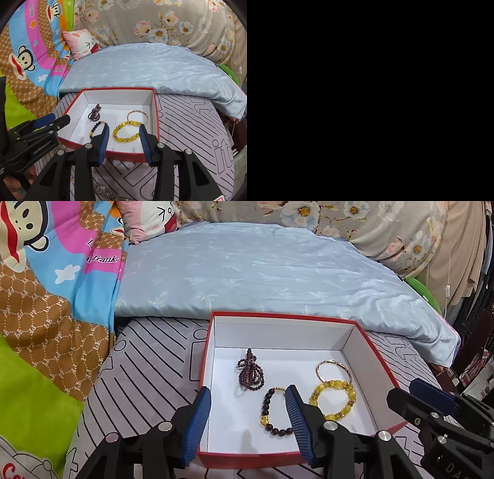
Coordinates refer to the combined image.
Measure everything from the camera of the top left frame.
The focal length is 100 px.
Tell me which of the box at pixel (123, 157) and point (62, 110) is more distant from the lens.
point (62, 110)

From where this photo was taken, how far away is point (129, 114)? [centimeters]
28.0 cm

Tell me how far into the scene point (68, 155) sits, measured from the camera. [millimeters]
66 mm

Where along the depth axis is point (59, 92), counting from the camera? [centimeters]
39.7 cm

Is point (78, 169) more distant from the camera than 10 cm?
no

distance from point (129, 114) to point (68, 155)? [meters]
0.224 m

